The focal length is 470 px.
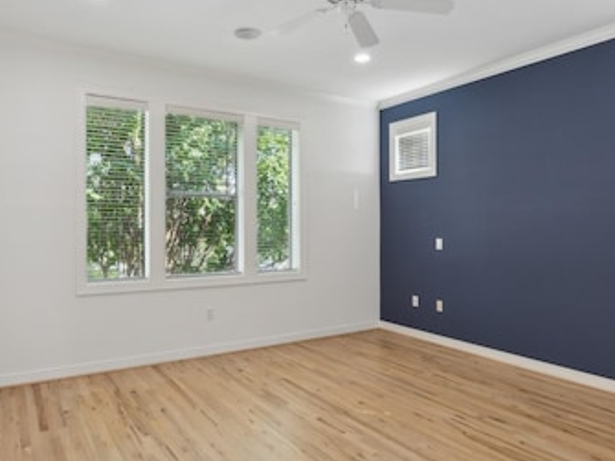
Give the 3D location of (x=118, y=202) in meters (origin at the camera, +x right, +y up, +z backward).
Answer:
(-1.75, 0.26, -4.25)

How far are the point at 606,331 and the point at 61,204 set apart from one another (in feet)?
15.1

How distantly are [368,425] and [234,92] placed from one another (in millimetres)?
3453

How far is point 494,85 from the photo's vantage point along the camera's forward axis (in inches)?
182

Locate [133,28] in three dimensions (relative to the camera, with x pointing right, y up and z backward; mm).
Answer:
(-1385, 1600, -3643)

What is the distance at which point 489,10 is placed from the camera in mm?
3419

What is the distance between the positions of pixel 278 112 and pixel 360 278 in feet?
7.36

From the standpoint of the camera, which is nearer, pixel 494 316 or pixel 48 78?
pixel 48 78

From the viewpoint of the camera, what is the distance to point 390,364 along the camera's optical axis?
4.43 metres

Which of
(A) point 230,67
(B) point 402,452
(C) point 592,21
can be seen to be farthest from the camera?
(A) point 230,67

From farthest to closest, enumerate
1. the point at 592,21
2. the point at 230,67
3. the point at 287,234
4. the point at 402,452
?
the point at 287,234 > the point at 230,67 > the point at 592,21 > the point at 402,452

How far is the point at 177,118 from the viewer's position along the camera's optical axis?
459 cm

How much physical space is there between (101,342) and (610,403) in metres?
4.11

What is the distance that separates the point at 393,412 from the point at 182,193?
280cm

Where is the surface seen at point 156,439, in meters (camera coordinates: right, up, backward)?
(-0.92, -1.27, -2.84)

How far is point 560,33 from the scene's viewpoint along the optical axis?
3.89 meters

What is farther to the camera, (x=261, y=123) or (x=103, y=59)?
(x=261, y=123)

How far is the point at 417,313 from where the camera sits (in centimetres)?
546

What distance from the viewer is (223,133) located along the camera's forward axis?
16.1 feet

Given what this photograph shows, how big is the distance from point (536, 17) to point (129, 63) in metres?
3.46

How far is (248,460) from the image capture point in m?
2.60

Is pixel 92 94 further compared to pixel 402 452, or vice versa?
pixel 92 94

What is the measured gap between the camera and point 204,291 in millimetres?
4704
